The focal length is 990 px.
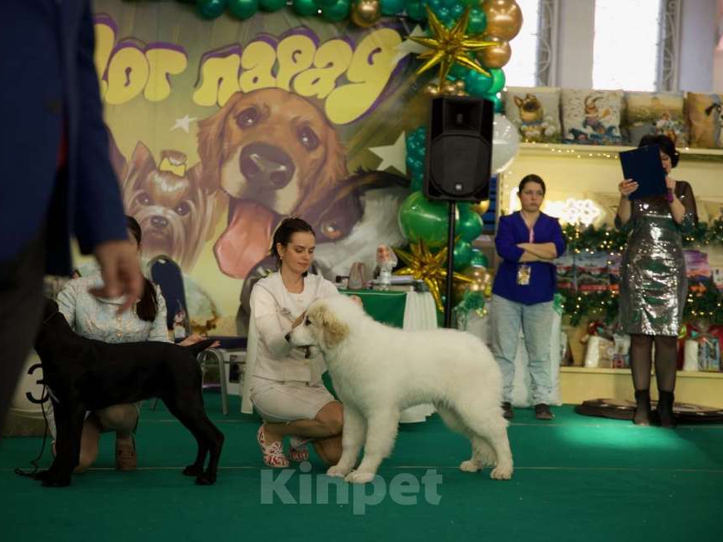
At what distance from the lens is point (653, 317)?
663 centimetres

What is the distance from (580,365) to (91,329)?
5006 millimetres

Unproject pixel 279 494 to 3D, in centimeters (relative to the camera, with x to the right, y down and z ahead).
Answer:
(-33, 90, 397)

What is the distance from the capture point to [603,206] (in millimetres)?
8372

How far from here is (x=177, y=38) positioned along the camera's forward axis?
847cm

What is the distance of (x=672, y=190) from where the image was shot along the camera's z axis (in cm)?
663

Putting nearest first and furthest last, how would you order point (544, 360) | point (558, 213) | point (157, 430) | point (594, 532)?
point (594, 532) → point (157, 430) → point (544, 360) → point (558, 213)

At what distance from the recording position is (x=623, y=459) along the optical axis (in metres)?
5.23

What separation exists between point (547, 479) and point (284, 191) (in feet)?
15.4

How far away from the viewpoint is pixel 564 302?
314 inches

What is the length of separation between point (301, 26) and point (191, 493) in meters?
5.52

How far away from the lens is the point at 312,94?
28.4 ft

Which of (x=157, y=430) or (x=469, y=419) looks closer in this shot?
(x=469, y=419)

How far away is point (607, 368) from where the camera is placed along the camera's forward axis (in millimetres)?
7996

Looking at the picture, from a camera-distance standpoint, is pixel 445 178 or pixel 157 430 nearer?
pixel 157 430

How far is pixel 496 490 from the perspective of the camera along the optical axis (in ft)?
13.8

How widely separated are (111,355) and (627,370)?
506 cm

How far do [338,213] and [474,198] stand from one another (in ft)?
5.83

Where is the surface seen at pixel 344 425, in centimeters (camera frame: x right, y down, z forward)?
(-7, 67, 429)

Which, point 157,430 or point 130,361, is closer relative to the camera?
point 130,361

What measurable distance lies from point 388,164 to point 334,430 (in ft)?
14.9

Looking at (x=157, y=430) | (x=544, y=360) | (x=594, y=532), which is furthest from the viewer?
(x=544, y=360)

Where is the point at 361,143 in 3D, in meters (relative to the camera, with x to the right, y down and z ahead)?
(0.00, -1.12, 8.70)
